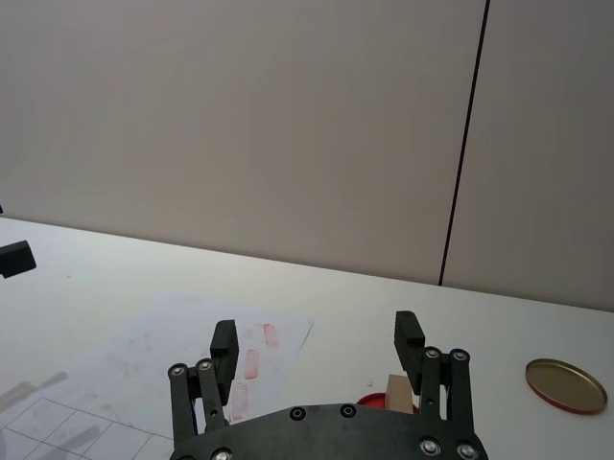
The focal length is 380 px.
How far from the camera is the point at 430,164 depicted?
518mm

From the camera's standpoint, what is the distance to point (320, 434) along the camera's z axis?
0.314ft

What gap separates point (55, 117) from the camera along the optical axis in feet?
2.159

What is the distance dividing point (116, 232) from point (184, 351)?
0.378 m

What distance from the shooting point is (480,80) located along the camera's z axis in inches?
18.59

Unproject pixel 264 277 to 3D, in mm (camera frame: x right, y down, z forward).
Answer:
(-67, 71, 566)

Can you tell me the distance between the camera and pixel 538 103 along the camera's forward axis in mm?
463

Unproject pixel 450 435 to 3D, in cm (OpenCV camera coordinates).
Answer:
(3.5, 5.2, 9.4)

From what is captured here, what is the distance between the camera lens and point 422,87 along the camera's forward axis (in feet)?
1.617

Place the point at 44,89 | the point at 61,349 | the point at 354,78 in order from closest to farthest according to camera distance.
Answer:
1. the point at 61,349
2. the point at 354,78
3. the point at 44,89

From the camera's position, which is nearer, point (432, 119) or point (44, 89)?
point (432, 119)

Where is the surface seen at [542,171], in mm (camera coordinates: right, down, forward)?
(302, -76, 484)

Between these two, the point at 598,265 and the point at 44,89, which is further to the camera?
the point at 44,89

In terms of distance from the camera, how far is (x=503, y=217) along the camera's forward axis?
1.683ft

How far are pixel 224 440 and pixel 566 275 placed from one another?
1.840ft

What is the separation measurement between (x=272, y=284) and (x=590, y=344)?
40.8 cm

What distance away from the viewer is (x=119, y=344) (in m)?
0.427

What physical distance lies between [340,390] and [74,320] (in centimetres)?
33.5

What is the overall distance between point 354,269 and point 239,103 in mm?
309

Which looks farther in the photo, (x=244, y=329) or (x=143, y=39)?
(x=143, y=39)

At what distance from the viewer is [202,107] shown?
583 mm

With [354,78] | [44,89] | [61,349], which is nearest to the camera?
[61,349]

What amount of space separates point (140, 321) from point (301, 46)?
421 mm
